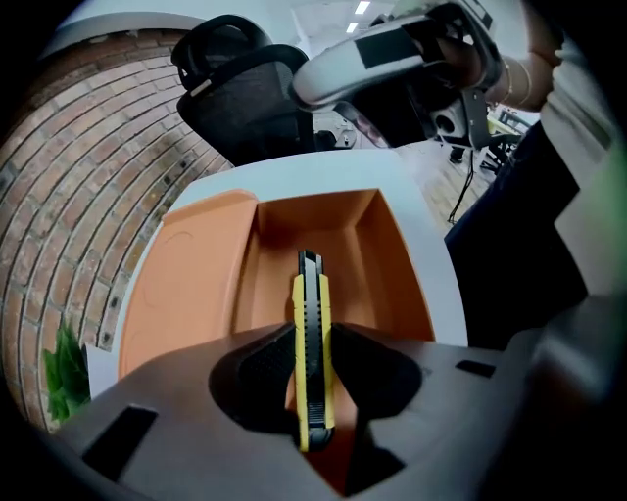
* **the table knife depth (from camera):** no table knife visible
* **knife (x, y):** [312, 324]
* **depth gap the spot at [339, 153] vs the spot at [352, 256]:** 13.5 centimetres
